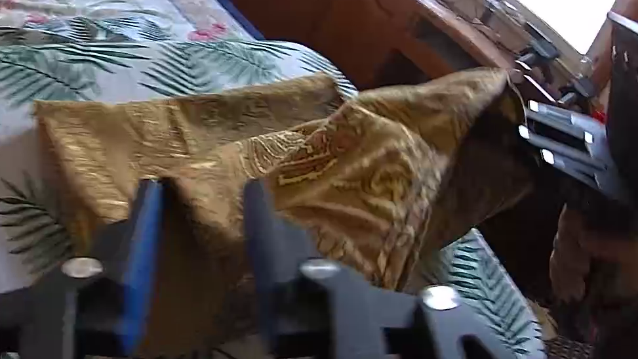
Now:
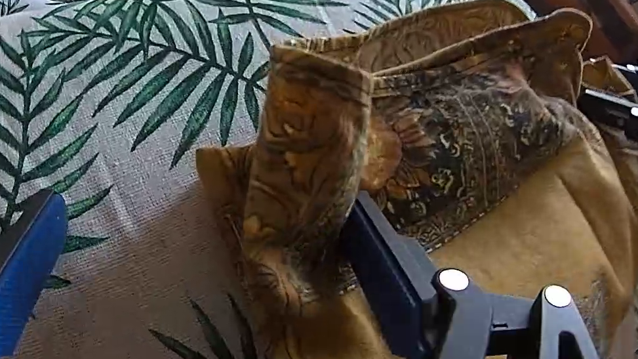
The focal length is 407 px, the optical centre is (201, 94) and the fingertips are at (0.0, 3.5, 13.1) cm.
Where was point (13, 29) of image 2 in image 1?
out of view
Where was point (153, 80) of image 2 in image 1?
[25, 83]
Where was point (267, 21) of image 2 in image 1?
[93, 63]
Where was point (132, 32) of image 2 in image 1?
[19, 63]
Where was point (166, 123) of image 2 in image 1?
[28, 100]
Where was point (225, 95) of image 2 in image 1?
[59, 92]
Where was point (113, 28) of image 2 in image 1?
[11, 60]
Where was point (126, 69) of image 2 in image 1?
[13, 77]
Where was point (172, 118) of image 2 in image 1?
[31, 99]
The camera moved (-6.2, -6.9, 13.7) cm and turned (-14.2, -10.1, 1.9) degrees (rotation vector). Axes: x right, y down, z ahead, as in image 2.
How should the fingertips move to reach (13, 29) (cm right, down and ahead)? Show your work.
In image 1: out of view, so can't triangulate
Depth by eye ≈ 15.0 cm
Right of the camera ≈ -7.6 cm
Down from the camera ≈ -2.6 cm
Offset = (right, down, depth) − fingertips = (-7.6, -2.6, 15.0) − (0.0, 3.5, 13.1) = (-7.6, -6.1, 1.9) cm
If I closed now, would that point be between the fingertips? no
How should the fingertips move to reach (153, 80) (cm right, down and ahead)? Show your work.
In image 1: (25, 83)
Lens distortion: small
With the camera's turn undone = (25, 83) rotated by (14.2, 10.1, -1.9) degrees = (99, -13)
Parallax in y = -13 − 80 = -93 px
Pixels from centre = -13 − 94 = -107 px
Depth = (focal length × move down − pixels from centre × move ahead) ÷ parallax = (407 × (-6.9) − (-107) × 13.7) ÷ (-93) = (-2808.3 − (-1465.9)) ÷ (-93) = -1342.4 ÷ (-93) = 14.4 cm
Right of the camera = (x − centre x) × depth ÷ focal length = (153 − 201) × 14.4 ÷ 407 = -1.7 cm
Down from the camera = (y − centre y) × depth ÷ focal length = (80 − 94) × 14.4 ÷ 407 = -0.5 cm
Offset = (right, down, depth) − fingertips = (-1.7, -0.5, 14.4) − (0.0, 3.5, 13.1) = (-1.7, -4.0, 1.3) cm
If I closed now, would that point be between the fingertips? no
